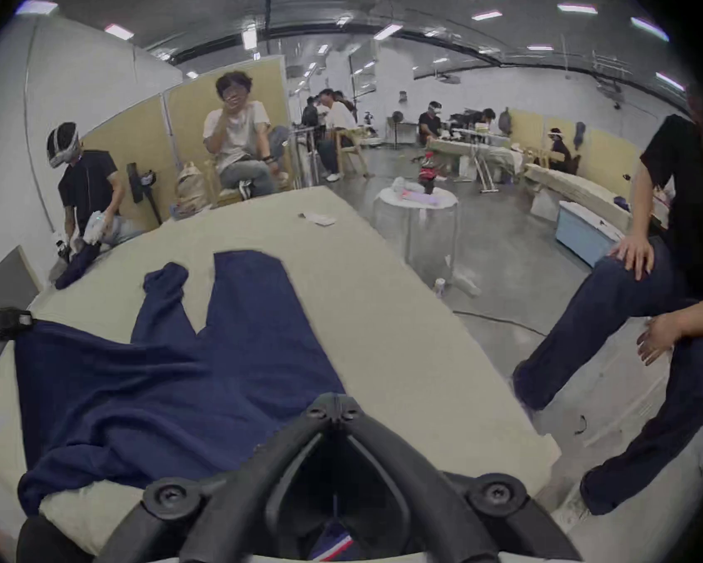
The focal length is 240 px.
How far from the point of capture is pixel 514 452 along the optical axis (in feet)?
0.556

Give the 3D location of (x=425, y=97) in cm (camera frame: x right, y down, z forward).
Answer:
(250.0, -597.9, 601.2)

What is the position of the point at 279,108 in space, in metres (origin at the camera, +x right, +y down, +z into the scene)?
(-0.503, -1.301, 1.422)

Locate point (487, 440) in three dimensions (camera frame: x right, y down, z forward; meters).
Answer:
(0.148, 0.164, 0.188)

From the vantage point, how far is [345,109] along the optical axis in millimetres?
2558

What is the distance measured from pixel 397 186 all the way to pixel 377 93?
721.4 cm

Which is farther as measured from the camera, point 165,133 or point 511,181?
point 511,181

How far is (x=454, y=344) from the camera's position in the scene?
0.296 meters

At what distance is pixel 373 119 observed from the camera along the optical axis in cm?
619.0

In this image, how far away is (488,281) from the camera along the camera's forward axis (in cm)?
115.5

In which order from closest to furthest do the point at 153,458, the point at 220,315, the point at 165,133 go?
the point at 153,458 < the point at 220,315 < the point at 165,133

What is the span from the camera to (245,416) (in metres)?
0.217

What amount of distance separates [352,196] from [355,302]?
228.5 centimetres

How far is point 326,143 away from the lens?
2844 millimetres

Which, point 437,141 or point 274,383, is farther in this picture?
point 437,141

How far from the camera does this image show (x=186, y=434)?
0.185 m

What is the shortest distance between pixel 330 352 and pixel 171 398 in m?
0.225

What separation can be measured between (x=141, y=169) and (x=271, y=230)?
181.7 centimetres

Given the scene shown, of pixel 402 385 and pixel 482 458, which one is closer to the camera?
pixel 482 458

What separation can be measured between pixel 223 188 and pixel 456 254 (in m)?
1.562

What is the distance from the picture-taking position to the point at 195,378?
0.253 m

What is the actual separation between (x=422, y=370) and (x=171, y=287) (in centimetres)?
50.1

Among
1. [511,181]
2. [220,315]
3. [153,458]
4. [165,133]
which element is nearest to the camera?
[153,458]
